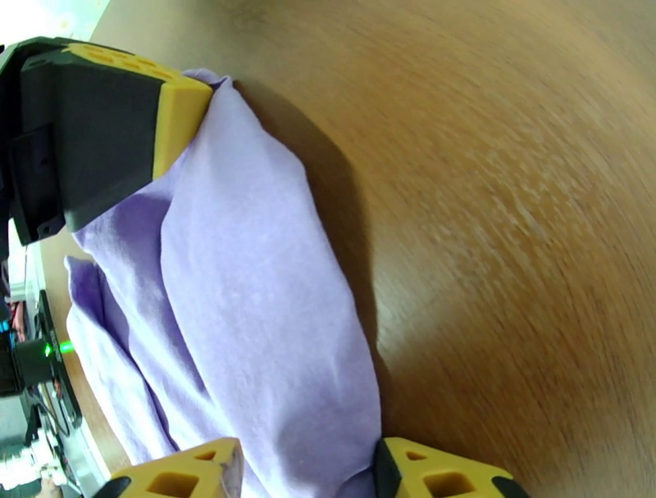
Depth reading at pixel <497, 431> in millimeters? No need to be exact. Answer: 73
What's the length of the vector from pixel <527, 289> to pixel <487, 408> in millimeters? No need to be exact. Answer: 32
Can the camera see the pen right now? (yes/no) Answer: no
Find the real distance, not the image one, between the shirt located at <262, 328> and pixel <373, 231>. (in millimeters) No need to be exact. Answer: 42
